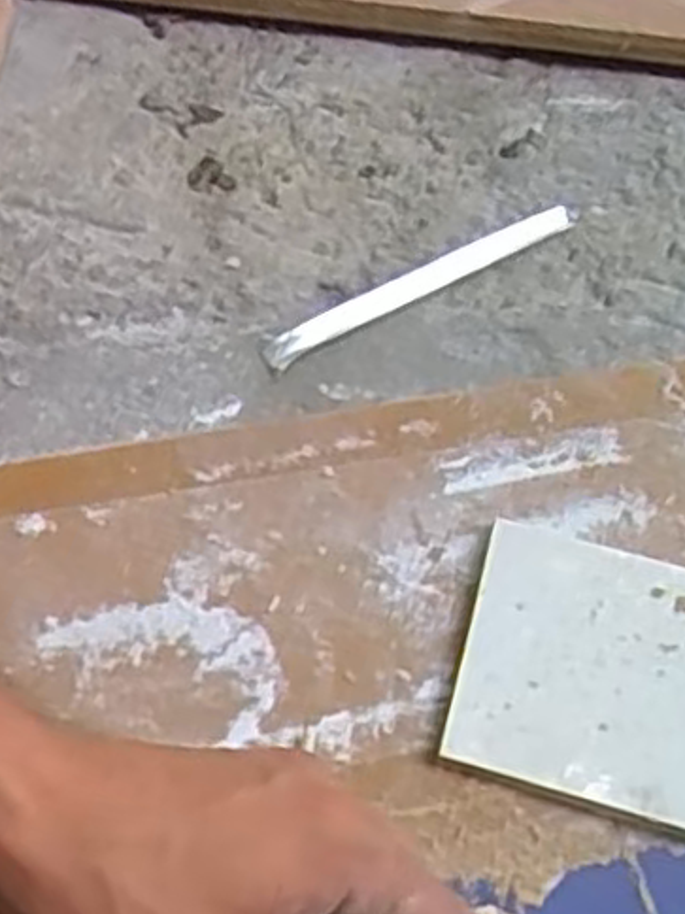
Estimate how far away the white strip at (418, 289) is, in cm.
58.9
